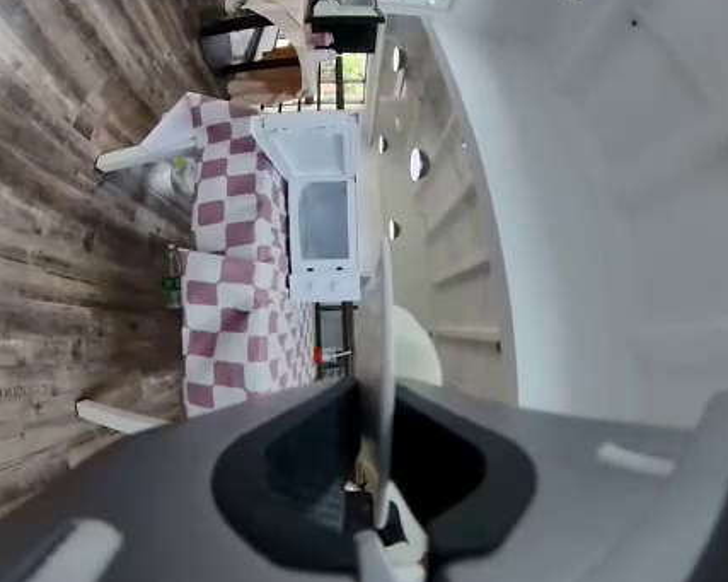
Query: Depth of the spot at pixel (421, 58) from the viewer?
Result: 3.834 metres
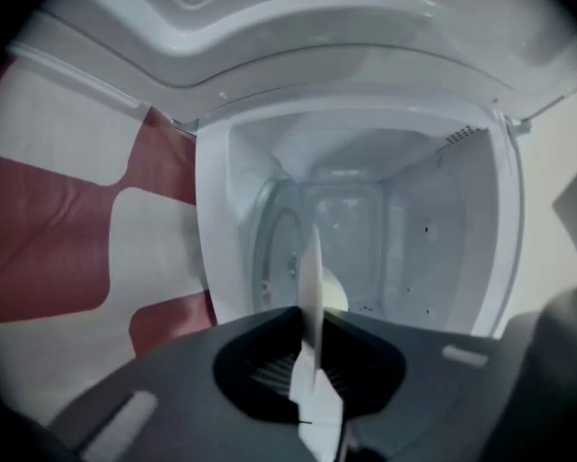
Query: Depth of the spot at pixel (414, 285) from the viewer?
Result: 0.191 metres
